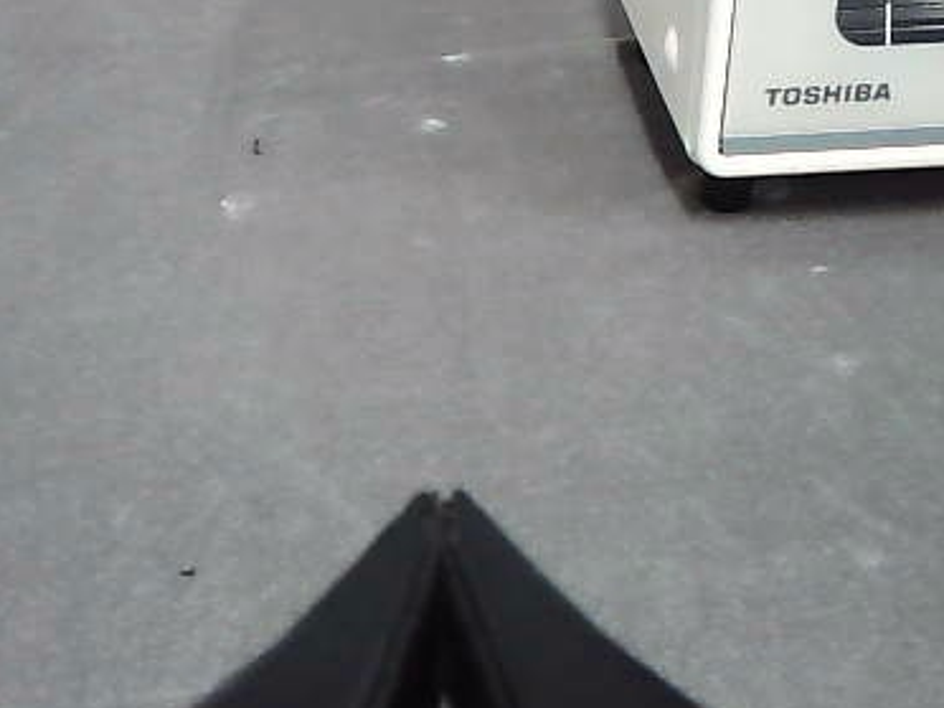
How far is the oven located at [930, 69] beyond where the jaws currently end, along the gripper axis? Round it. -> 0.28 m
gripper has to go left to reach the oven located at [930, 69]? -> no
What's the image-vertical offset of the oven located at [930, 69] from the gripper's line in the wrist camera? Round it. -> up 0.01 m
